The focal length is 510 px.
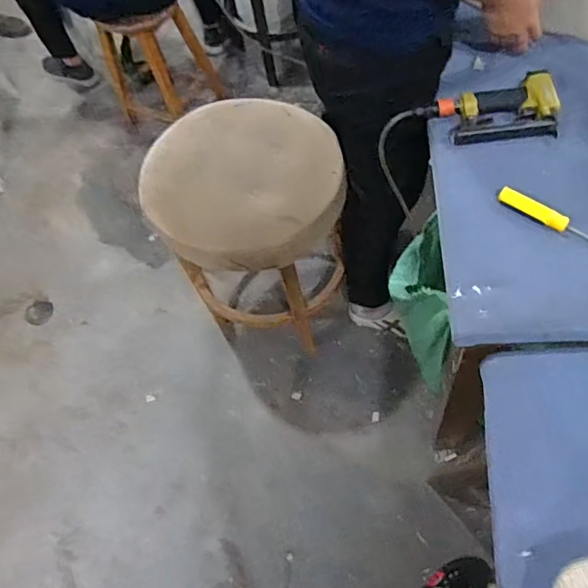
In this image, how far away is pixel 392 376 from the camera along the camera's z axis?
1.49 m

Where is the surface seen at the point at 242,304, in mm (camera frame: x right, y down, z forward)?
(-152, 42, 1722)

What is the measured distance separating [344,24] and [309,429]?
1024 mm

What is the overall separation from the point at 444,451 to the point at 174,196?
3.000ft

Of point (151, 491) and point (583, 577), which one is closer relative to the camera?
point (583, 577)

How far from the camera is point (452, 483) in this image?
1275 millimetres

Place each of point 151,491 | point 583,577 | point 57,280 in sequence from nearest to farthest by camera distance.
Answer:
1. point 583,577
2. point 151,491
3. point 57,280

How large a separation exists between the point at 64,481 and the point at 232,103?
1.10 m

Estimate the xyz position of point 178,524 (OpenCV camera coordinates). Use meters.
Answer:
(-0.293, 0.613, 1.402)

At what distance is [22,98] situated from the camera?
2.32 metres

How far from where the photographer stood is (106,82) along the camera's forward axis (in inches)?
90.95

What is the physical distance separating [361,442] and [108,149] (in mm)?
1521

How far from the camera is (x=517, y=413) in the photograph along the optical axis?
67.4 centimetres

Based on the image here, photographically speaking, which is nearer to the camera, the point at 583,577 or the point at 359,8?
the point at 583,577

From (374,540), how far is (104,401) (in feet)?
2.89

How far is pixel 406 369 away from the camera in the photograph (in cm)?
148.0

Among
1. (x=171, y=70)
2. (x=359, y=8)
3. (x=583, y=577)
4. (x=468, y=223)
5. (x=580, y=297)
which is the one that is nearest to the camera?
(x=583, y=577)

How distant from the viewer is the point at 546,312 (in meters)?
0.70

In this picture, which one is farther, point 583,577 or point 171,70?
point 171,70

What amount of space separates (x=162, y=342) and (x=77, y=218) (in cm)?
60.0

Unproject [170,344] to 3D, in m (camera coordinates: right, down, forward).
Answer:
(-0.362, 0.164, 1.666)

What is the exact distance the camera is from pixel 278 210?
113.9 cm

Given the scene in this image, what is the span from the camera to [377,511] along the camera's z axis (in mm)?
1317
